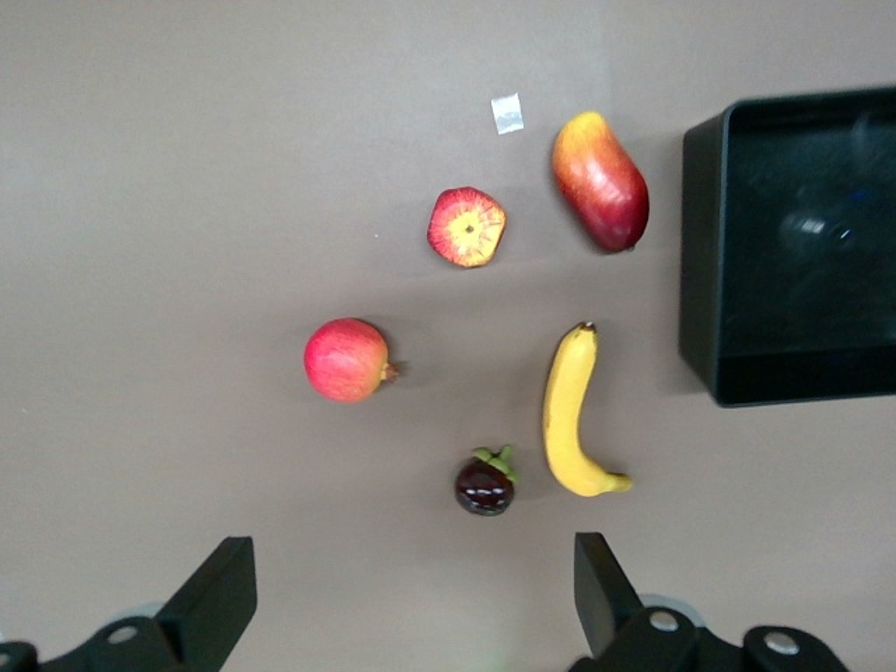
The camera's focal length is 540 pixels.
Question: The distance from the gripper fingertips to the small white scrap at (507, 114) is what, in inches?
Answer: 16.5in

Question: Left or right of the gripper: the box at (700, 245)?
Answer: right

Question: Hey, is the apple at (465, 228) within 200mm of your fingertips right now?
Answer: nope

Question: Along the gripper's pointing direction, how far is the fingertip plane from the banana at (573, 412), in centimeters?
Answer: 35.8cm

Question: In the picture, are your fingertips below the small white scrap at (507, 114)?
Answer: yep

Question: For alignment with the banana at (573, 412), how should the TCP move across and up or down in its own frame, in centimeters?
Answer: right: 12.6cm / down: 3.7cm

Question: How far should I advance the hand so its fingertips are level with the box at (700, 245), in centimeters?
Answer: 31.1cm

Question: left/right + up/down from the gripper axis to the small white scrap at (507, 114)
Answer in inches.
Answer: right: 2.3in / up: 9.3in

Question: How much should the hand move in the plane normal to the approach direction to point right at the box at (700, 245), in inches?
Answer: right: 8.8in / up: 4.7in

